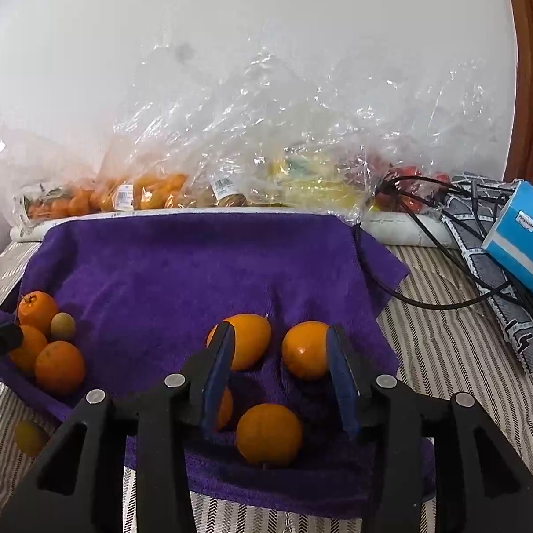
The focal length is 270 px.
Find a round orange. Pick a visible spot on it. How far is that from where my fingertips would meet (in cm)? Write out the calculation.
Where the fingertips would meet: pixel (283, 335), depth ≈ 12.9 cm
Round orange: pixel (305, 349), depth ≈ 13.8 cm
Ahead = object depth − fingertip depth = 13.8 − 12.9 = 0.9 cm
Right of the fingertips ≈ 1.2 cm
Down from the fingertips ≈ 1.1 cm
Straight-line distance = √(ahead² + right² + down²) = √(0.9² + 1.2² + 1.1²) = 1.9 cm
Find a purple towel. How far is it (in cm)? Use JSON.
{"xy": [170, 278], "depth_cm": 22.8}
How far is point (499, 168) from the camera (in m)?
0.354
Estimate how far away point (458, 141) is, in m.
0.315
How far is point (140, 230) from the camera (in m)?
0.256
